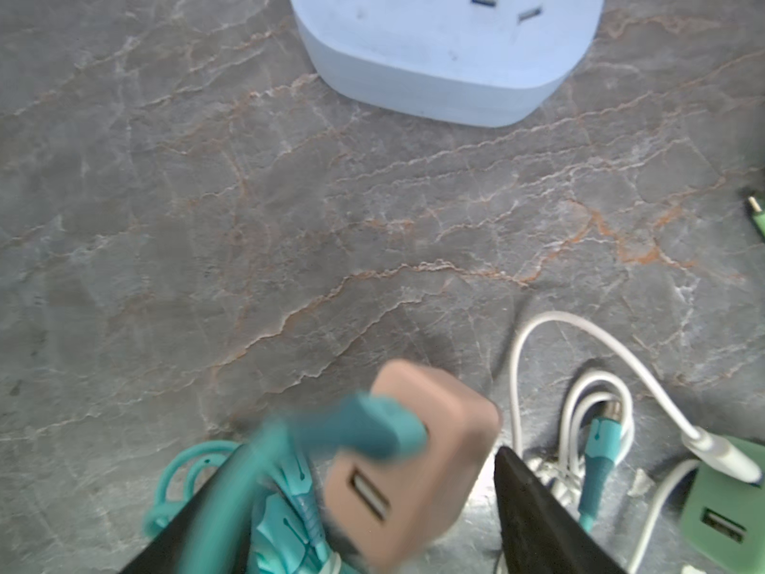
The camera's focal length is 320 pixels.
In a straight line, how far is the teal plug at (x=601, y=451) from the fingertips?
Options: 16 centimetres | 5 centimetres | 30 centimetres | 9 centimetres
9 centimetres
